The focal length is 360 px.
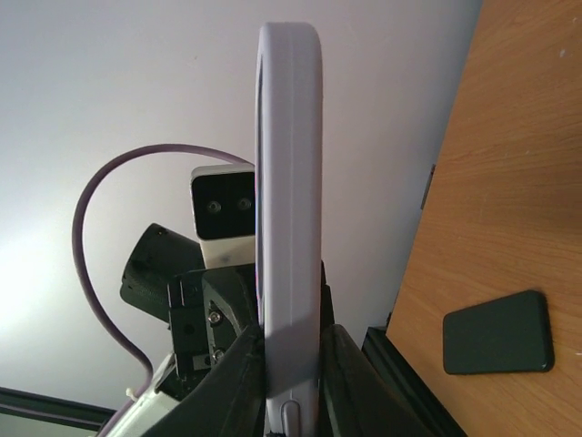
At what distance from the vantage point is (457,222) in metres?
0.491

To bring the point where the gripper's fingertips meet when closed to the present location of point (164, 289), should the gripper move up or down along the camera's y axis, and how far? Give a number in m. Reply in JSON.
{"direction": "down", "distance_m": 0.025}

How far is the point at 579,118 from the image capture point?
33.0 centimetres

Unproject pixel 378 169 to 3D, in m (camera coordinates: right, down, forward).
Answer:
(0.168, -0.089, 0.679)

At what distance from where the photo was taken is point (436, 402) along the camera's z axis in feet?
1.422

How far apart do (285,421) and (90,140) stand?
69.8 cm

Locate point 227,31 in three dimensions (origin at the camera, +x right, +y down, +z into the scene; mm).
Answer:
(-114, -336, 641)

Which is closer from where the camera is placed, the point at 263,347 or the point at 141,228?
the point at 263,347

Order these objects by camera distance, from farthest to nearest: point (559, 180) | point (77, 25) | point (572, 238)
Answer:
point (77, 25) > point (559, 180) > point (572, 238)

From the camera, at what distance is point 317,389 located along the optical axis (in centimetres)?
7.9

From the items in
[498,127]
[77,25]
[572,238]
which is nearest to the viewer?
[572,238]

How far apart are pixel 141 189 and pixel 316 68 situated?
2.119 ft

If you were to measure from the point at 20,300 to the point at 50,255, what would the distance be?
0.105 meters

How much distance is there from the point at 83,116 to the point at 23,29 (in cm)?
17.7

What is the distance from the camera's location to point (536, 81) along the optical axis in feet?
1.321

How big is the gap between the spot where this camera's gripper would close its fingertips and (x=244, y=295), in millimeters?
83

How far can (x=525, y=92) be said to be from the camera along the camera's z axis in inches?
16.49

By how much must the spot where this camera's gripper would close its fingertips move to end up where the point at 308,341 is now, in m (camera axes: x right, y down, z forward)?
(0.002, -0.006, -0.020)

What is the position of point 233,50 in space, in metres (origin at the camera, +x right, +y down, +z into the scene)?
(-0.105, -0.303, 0.645)

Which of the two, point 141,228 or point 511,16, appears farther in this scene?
point 141,228

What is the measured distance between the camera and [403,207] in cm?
68.7

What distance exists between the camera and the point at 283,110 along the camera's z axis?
69 mm

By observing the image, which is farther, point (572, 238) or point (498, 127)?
point (498, 127)

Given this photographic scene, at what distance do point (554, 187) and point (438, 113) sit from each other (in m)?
0.375

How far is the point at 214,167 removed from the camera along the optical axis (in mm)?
215

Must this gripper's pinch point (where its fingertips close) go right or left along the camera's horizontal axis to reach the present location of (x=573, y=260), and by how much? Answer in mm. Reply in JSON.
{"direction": "right", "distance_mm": 238}

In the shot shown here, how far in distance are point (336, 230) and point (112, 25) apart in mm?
552
